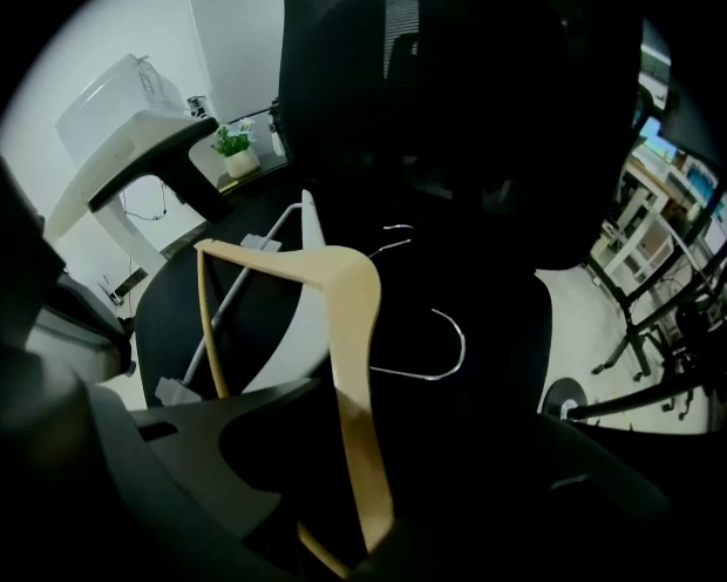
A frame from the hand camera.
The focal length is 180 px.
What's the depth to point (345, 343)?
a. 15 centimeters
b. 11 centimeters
b. 11 centimeters
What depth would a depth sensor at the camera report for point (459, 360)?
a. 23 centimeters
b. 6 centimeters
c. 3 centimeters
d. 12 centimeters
d. 12 centimeters
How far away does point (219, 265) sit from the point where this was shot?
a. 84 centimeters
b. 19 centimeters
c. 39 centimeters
b. 19 centimeters
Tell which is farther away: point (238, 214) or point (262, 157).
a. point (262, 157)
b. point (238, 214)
a. point (262, 157)
